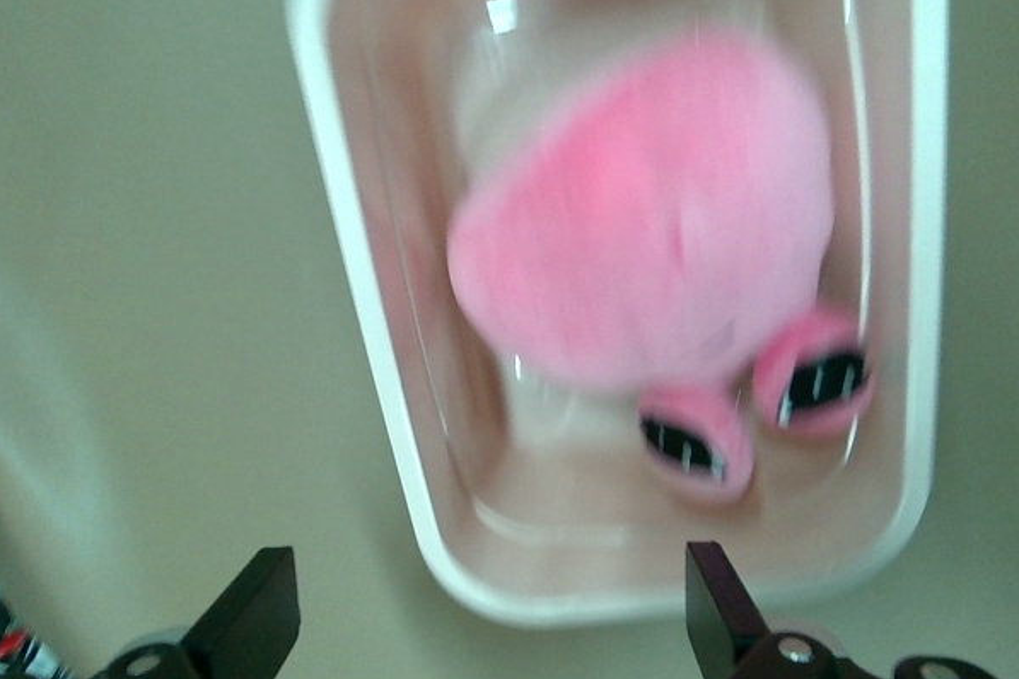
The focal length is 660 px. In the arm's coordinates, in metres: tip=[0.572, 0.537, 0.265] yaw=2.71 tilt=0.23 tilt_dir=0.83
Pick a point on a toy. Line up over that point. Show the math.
Toy: pixel (651, 243)
Going straight down, the gripper lands at: (530, 338)
Gap right in the image ≈ 0.052 m
Gap up in the image ≈ 0.048 m
Image right, in the arm's axes = (cos(yaw), sin(yaw)) = (cos(2.71), sin(2.71)) = (-0.908, 0.418)
Image up, in the arm's axes = (-sin(yaw), cos(yaw)) = (-0.418, -0.908)
Move = gap right × image right + gap up × image up = 0.052 × (-0.908, 0.418) + 0.048 × (-0.418, -0.908) = (-0.067, -0.022) m
Goal = tip + move = (0.572, 0.537) + (-0.067, -0.022) = (0.505, 0.515) m
Length of the move = √((-0.067)² + (-0.022)²) = 0.071 m
Lined up before moving (within 0.02 m)? 0.071 ≥ 0.02, so no
